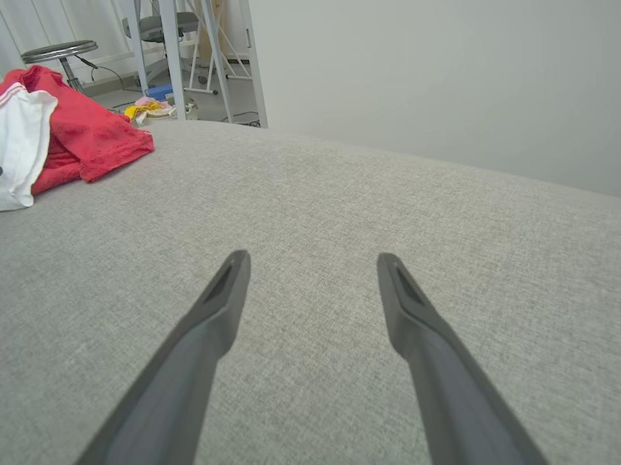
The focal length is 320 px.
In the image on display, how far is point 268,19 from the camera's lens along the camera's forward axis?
0.607 meters

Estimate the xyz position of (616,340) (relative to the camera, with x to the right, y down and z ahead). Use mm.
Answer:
(132, 47, 135)

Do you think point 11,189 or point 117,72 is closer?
point 11,189

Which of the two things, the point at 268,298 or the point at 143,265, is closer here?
the point at 268,298

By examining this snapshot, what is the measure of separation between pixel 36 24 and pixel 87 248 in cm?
301.2

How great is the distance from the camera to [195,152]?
353 mm

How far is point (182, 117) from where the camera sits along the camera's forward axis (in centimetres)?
118.0

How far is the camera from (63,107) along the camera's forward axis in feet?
1.072

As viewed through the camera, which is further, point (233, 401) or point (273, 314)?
point (273, 314)

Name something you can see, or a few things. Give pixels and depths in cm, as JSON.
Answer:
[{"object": "garment", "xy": [51, 138], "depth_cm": 31.6}, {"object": "stool", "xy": [60, 48], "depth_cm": 129.3}]

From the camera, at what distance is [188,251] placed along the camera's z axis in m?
0.208

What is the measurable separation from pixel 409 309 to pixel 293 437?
0.072 meters

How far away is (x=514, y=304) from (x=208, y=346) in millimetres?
147

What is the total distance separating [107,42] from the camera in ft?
8.101

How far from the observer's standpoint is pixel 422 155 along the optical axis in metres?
0.568

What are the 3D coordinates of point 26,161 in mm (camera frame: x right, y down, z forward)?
(-280, -71, 296)

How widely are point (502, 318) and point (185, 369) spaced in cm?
14.2

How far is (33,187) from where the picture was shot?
0.294m
